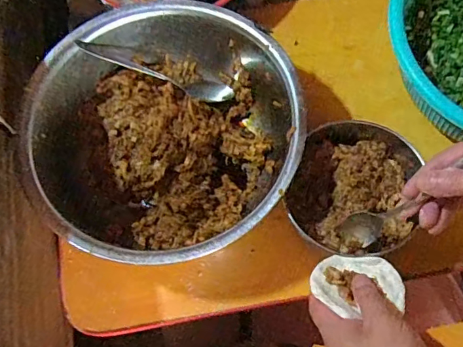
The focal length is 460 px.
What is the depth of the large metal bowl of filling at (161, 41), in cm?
50.3
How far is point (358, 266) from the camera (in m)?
0.404
